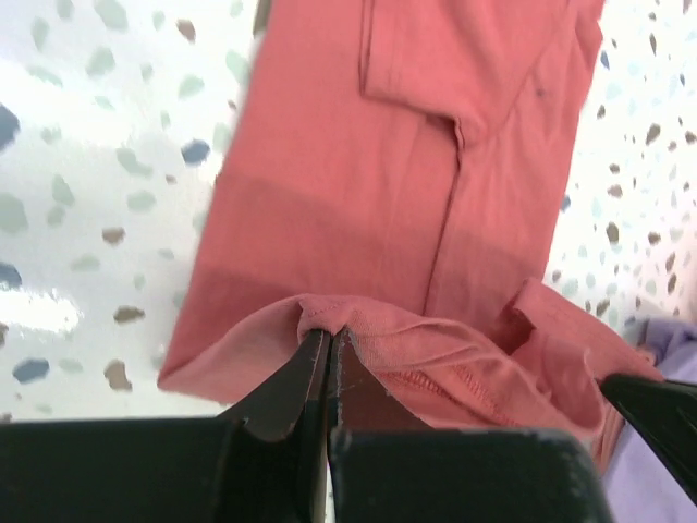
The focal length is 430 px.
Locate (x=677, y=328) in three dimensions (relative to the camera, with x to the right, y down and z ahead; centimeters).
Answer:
(30.1, 5.9, 39.1)

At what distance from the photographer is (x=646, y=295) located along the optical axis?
1.383ft

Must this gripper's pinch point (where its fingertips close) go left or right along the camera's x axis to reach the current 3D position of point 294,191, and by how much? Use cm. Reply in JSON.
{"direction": "left", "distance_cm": 3.0}

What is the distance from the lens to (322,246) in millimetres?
276

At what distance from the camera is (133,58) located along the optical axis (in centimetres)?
22.2

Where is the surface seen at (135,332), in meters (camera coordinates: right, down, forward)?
(-0.125, 0.039, 0.239)

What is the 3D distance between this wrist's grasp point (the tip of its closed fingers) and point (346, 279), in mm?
138

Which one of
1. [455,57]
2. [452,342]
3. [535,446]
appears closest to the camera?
[535,446]

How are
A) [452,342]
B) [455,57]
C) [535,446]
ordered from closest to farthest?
[535,446] < [452,342] < [455,57]

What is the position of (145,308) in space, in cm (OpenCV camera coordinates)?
(-11.9, 2.5, 24.0)

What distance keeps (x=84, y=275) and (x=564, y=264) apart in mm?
358

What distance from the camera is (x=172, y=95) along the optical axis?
232mm

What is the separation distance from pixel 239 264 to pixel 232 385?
0.070m

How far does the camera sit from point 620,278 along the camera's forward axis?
40.2 centimetres

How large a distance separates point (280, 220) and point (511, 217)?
7.06 inches

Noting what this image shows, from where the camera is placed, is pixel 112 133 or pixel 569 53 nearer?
pixel 112 133

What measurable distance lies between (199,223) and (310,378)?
0.585 feet

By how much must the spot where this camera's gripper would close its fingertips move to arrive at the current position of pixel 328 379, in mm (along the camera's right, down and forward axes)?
(2, 1, -53)

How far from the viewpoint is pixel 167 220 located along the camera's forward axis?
0.239 metres

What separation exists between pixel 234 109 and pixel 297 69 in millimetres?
47

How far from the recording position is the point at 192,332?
0.246 meters

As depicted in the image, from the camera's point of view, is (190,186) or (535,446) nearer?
(535,446)

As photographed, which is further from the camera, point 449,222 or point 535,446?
point 449,222

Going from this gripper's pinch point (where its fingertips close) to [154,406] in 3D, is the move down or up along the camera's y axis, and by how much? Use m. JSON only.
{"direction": "down", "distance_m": 0.059}

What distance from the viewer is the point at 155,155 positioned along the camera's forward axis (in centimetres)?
23.2

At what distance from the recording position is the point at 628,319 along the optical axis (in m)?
0.415

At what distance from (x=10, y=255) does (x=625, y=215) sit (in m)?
0.466
